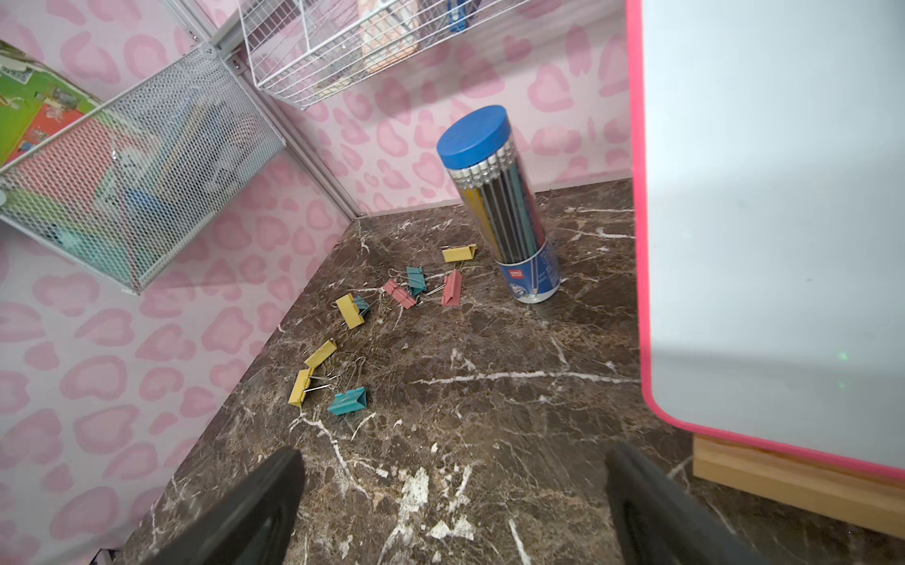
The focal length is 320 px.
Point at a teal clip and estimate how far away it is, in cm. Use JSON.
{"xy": [350, 401], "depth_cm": 41.8}
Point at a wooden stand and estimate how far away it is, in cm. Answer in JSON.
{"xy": [752, 465], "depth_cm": 18.0}
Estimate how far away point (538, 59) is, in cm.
41.6
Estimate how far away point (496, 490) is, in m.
0.289
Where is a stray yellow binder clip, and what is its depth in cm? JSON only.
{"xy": [328, 348], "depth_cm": 52.0}
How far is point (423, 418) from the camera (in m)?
0.370
